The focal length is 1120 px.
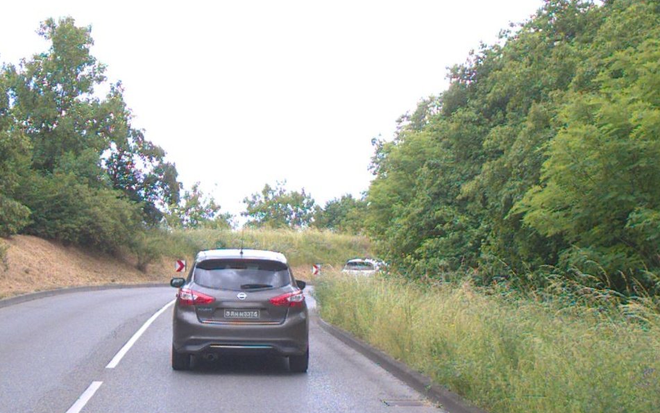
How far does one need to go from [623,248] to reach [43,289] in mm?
21292

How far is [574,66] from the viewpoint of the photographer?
65.5 feet

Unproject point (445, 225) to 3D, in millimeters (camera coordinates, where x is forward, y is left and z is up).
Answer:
(22866, -2303, -380)

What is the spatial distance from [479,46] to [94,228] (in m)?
27.3

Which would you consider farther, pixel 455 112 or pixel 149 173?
pixel 149 173

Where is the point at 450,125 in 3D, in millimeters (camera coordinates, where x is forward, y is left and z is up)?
(23678, -2498, 1585)

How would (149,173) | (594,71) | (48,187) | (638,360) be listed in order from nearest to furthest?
(638,360), (594,71), (48,187), (149,173)

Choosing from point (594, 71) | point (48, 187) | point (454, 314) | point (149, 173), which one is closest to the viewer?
point (454, 314)

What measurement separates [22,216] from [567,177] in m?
35.5

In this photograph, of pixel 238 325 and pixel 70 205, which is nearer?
pixel 238 325

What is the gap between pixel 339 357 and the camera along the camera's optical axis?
16.6 m

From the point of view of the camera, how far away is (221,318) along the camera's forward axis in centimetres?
1351

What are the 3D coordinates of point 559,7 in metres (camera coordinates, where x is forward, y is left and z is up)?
(27.31, -5.41, 4.49)

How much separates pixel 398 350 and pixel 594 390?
834cm

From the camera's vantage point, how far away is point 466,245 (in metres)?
22.9

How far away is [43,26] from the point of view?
177ft

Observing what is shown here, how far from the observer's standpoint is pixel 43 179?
164ft

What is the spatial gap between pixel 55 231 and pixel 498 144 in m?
28.3

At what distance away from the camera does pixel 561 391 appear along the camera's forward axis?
28.2ft

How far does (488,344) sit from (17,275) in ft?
94.2

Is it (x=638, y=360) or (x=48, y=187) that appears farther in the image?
(x=48, y=187)

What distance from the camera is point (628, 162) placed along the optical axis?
1433 cm

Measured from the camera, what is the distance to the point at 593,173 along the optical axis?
13.6m
